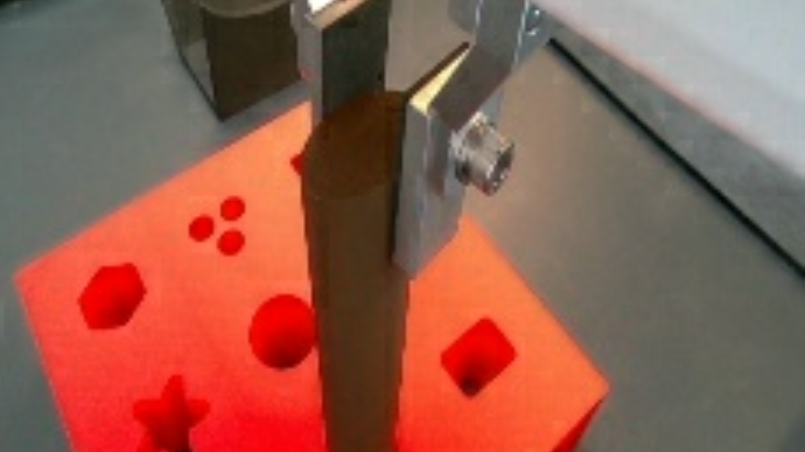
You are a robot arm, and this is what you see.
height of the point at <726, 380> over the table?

approx. 0.0cm

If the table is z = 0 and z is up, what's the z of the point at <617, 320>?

approx. 0.0cm

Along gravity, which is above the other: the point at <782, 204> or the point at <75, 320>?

the point at <75, 320>

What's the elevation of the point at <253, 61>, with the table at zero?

approx. 2.9cm

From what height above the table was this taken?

approx. 28.5cm

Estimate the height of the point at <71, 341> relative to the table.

approx. 5.0cm

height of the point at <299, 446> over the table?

approx. 4.9cm

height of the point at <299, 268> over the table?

approx. 4.9cm

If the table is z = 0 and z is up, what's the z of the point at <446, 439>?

approx. 4.9cm

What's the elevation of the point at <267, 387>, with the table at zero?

approx. 4.9cm

